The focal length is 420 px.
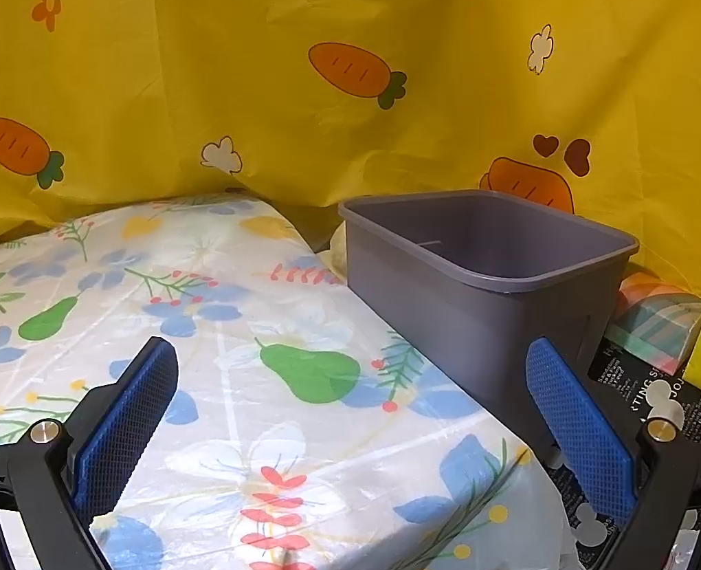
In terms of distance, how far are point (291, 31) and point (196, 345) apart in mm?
484

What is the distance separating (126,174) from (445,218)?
0.45m

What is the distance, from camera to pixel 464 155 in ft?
2.14

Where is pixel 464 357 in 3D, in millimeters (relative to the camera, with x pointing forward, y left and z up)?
(288, -79, -52)

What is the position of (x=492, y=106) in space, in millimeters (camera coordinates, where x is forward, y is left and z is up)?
(568, -214, 260)

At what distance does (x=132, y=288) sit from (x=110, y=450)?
1.288 ft

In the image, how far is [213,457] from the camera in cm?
24.2

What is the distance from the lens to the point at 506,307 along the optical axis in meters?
0.26

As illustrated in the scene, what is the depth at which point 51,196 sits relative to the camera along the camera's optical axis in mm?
543

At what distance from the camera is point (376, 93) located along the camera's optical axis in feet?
2.06

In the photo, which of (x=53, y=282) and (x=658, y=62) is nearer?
(x=658, y=62)

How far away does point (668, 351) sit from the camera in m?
0.36

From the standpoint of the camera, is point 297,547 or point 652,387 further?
point 652,387

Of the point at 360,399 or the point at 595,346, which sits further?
the point at 595,346

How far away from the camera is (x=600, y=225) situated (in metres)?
0.38

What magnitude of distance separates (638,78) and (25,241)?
85.3 centimetres

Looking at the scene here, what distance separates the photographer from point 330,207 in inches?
26.95

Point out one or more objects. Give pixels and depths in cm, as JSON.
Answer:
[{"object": "plaid cloth", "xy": [655, 326], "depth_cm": 37.0}, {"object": "tablecloth", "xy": [188, 326], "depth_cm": 36.4}, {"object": "grey plastic bin", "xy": [490, 285], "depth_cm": 24.9}]
